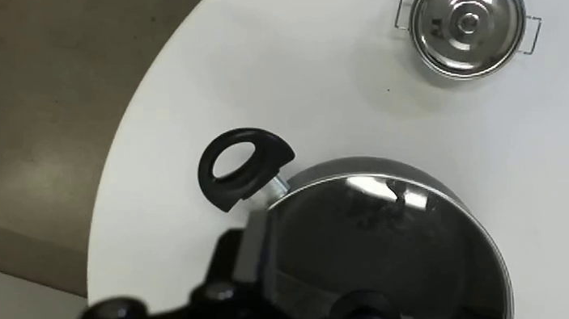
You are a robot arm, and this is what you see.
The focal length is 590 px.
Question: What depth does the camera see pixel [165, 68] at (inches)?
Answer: Maybe 23.8 inches.

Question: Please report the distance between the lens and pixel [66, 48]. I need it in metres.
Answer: About 1.462 metres.

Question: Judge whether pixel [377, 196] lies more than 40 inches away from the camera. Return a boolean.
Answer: False

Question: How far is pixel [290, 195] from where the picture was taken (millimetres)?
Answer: 504 millimetres from the camera.

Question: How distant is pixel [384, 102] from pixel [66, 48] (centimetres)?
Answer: Roughly 109.6 centimetres in a straight line.

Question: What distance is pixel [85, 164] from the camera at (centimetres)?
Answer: Around 152.2 centimetres.

